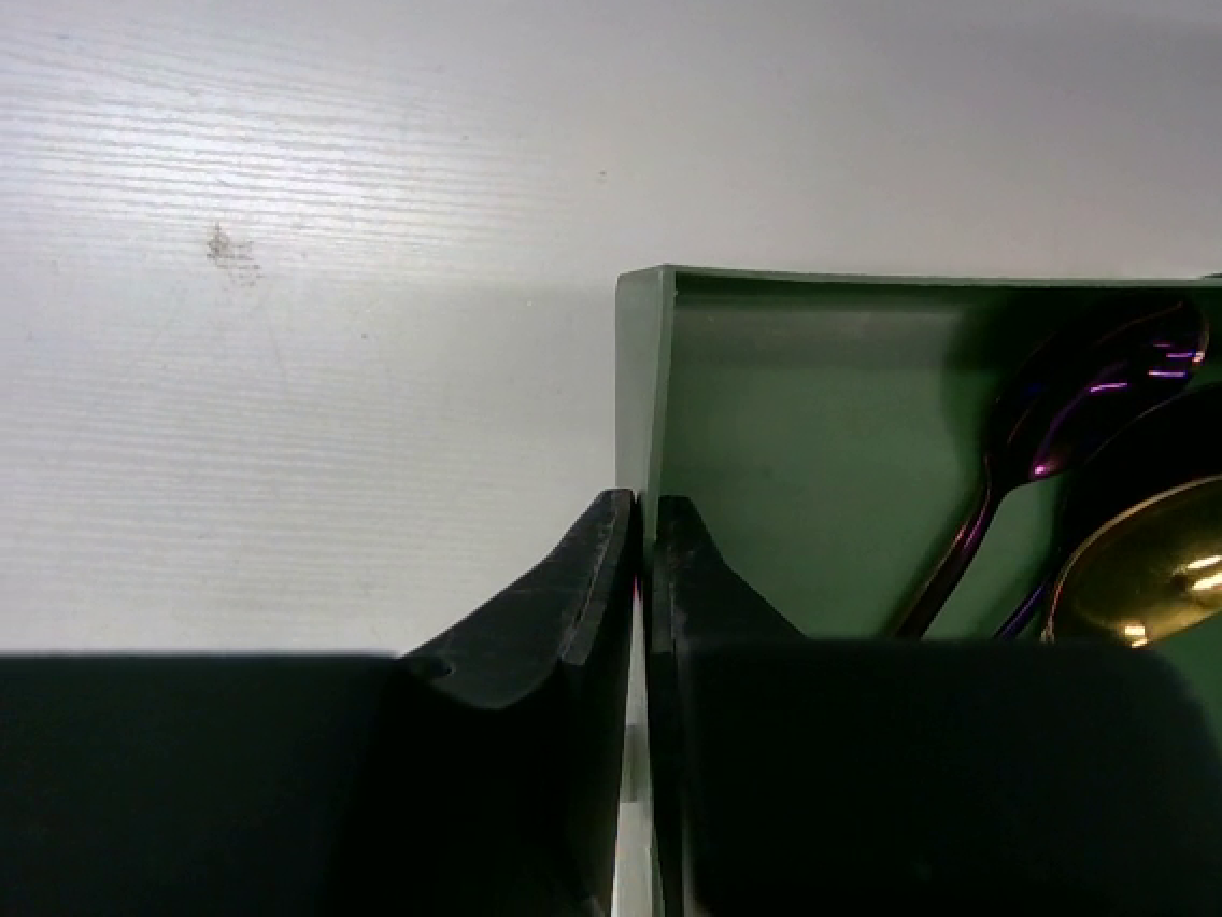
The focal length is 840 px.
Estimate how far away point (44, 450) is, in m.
0.294
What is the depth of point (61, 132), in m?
0.289
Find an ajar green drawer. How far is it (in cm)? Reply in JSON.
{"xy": [814, 405], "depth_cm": 18.3}
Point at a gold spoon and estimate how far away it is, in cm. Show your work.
Location: (1201, 545)
Edge pixels: (1152, 497), (1211, 615)
Size in pixels = sqrt((1211 - 1152)**2 + (615 - 497)**2) = 132 px
Real size ~ 2.9 cm
Distance from the camera = focal length * real size / size in pixels = 840 * 2.9 / 132 = 18.5 cm
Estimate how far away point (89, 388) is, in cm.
29.6
